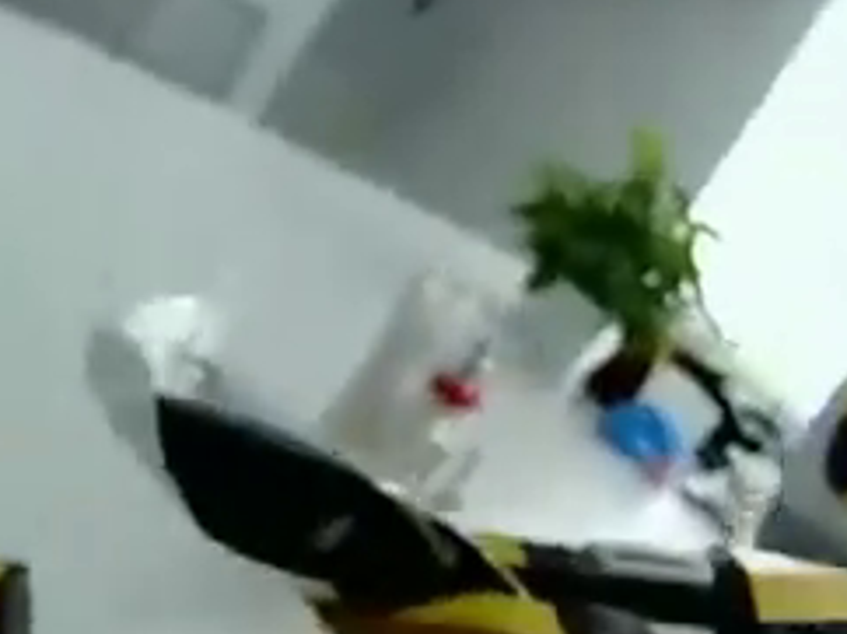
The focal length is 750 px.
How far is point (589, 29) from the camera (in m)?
2.816
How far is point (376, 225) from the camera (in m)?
1.268
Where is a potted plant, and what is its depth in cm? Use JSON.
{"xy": [614, 239], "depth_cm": 109.3}
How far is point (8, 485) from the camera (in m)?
0.321
